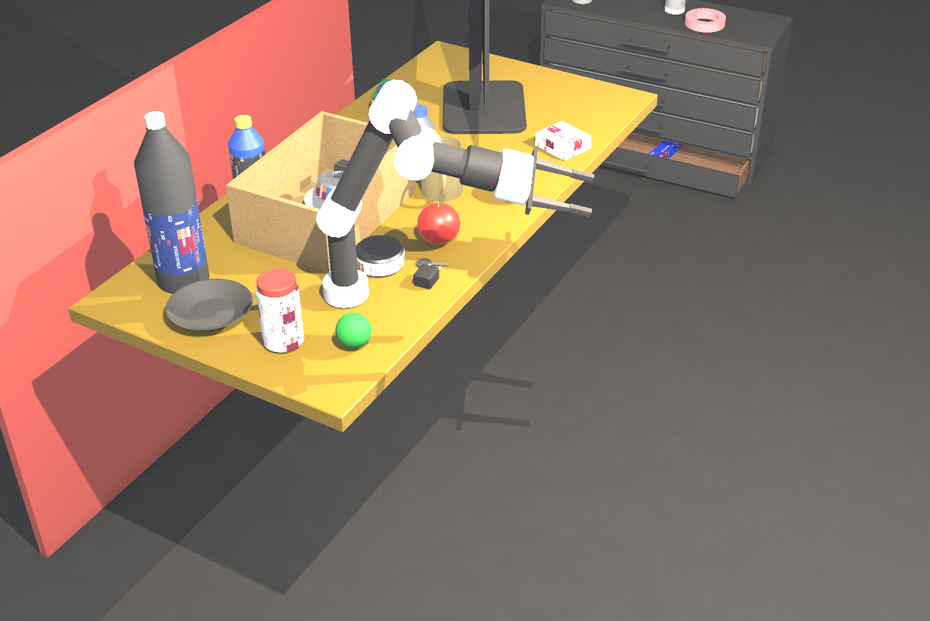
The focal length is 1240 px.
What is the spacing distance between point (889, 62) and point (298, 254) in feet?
9.857

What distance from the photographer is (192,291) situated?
80.88 inches

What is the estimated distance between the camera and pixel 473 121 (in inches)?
99.42

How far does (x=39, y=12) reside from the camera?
15.798ft

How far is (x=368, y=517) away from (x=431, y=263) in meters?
0.769

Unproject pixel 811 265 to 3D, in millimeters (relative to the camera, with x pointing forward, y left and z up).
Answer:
(3411, -956, 125)

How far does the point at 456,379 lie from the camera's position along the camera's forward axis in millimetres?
3036

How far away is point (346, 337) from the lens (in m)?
1.920

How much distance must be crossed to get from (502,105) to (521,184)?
81.5 centimetres

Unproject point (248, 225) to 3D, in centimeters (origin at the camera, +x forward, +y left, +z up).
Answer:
(215.2, 37.7, 14.7)

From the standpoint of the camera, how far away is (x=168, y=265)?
2.040 m

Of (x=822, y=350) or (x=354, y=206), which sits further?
(x=822, y=350)

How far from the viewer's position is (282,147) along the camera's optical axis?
2.231 meters

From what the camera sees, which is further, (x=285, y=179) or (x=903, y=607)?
(x=903, y=607)

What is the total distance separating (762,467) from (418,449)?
0.779 meters

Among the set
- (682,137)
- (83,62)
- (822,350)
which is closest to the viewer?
(822,350)

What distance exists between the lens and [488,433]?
2.882 m
